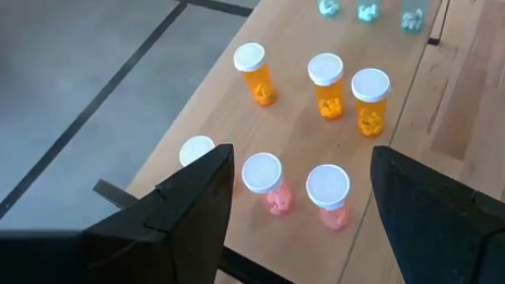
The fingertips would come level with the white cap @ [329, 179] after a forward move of 0.09 m.
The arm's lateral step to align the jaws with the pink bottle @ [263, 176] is 0.02 m to the left.
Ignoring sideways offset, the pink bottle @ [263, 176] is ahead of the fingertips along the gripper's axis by 0.10 m.
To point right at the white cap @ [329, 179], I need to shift 0.02 m to the right and 0.07 m down.
